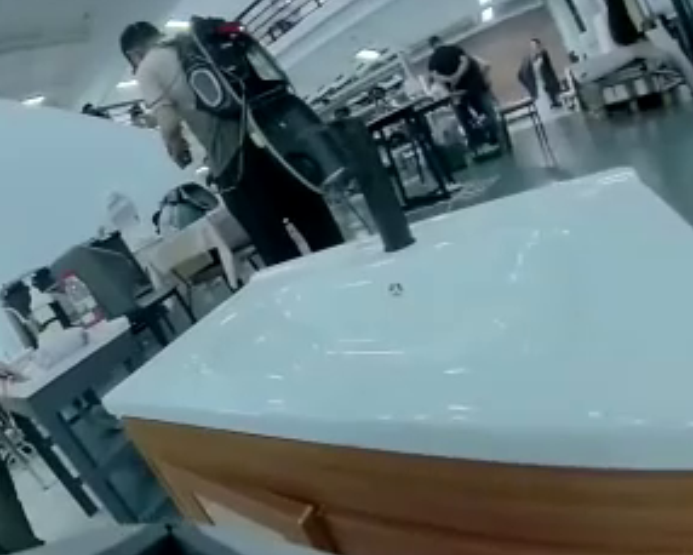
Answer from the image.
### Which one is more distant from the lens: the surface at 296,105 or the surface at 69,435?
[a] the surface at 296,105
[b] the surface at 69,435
a

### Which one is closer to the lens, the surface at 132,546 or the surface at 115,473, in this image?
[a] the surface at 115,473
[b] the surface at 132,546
b

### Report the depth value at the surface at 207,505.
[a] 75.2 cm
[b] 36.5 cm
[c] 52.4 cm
b

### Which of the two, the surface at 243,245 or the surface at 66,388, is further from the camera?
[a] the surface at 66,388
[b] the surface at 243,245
b

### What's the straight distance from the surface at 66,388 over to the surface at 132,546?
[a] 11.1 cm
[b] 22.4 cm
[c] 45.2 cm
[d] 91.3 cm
d

